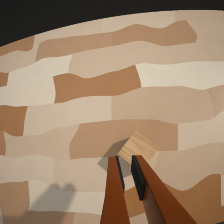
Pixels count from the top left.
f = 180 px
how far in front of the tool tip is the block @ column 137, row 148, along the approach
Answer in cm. 4.7 centimeters
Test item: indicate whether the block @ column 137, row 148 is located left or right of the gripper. right
